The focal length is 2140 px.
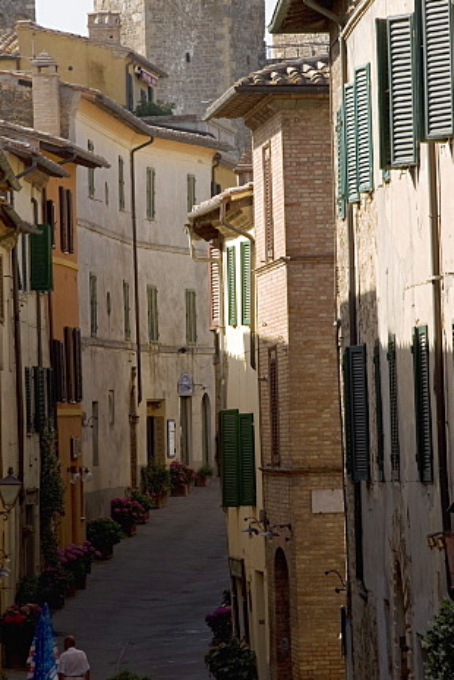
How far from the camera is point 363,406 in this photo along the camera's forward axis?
23.9 meters

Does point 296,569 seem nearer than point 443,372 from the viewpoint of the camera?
No

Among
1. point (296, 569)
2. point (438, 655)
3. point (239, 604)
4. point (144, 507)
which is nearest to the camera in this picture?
point (438, 655)

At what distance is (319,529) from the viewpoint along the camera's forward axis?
3227 cm

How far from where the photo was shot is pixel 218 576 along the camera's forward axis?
158 feet

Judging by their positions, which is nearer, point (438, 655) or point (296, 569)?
point (438, 655)

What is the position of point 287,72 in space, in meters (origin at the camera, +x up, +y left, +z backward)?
(4.01, -0.92, -32.08)

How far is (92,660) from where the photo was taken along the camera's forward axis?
38.9 m

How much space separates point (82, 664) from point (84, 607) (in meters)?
11.0

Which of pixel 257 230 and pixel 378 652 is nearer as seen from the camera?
pixel 378 652

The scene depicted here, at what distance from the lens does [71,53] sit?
6772cm

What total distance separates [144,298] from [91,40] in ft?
32.5

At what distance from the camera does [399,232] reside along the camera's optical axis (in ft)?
69.5

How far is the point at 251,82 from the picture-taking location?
3135cm

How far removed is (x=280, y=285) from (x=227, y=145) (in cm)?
3738

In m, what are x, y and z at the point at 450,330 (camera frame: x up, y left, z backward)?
(0.09, -1.95, -18.83)

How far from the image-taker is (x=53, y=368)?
49.6 metres

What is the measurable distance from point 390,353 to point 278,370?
1108 cm

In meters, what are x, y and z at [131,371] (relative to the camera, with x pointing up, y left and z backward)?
(-0.92, 2.80, -62.80)

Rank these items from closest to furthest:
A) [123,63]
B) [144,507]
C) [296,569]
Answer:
[296,569] → [144,507] → [123,63]

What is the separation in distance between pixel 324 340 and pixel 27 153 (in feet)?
40.1

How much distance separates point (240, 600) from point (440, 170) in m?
21.0

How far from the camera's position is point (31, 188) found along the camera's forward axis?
47.6 meters
